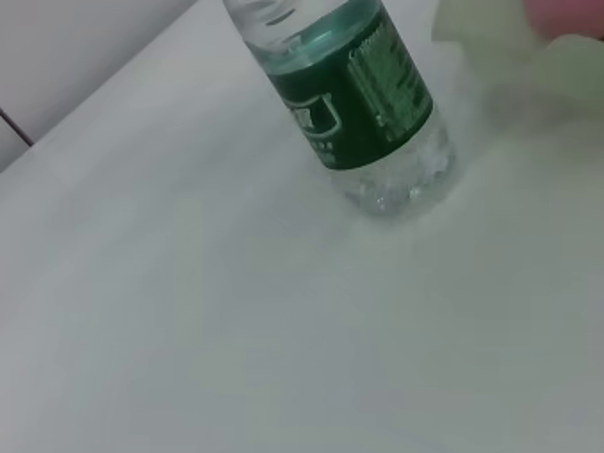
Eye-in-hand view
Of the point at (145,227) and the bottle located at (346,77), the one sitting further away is the point at (145,227).
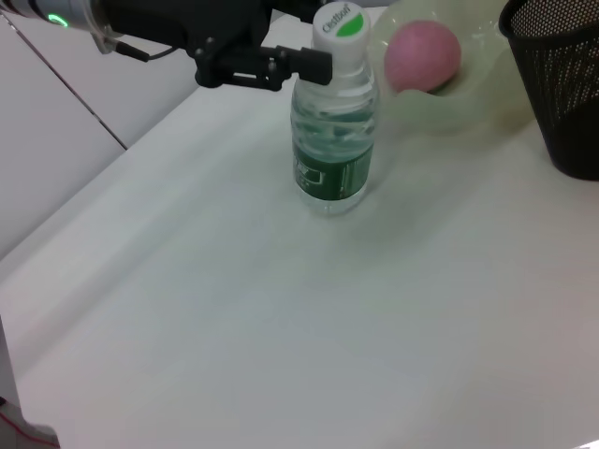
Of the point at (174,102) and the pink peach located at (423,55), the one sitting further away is the point at (174,102).
